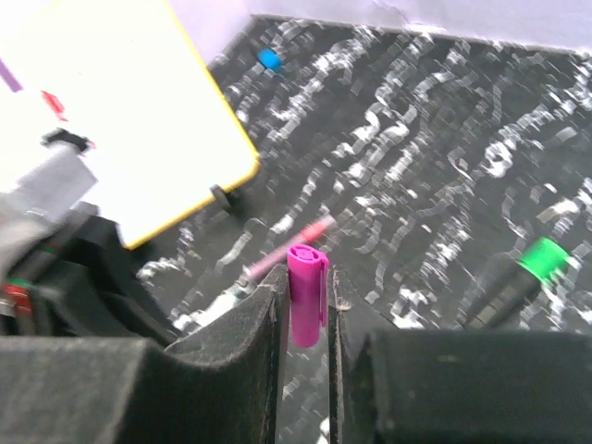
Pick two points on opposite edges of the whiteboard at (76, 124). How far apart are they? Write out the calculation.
Actual size ≈ 28.1 cm
Endpoints: (19, 29), (146, 239)
Size in the image = √((146 - 19)² + (239 - 29)²) = 245 px
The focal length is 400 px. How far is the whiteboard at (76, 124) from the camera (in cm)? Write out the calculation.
Depth = focal length × actual size / size in the image = 400 × 28.1 / 245 = 45.9 cm
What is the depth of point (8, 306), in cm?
18.4
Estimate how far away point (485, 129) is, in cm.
46.0
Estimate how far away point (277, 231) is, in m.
0.484
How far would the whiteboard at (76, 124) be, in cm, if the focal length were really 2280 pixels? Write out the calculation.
Depth = focal length × actual size / size in the image = 2280 × 28.1 / 245 = 261.5 cm
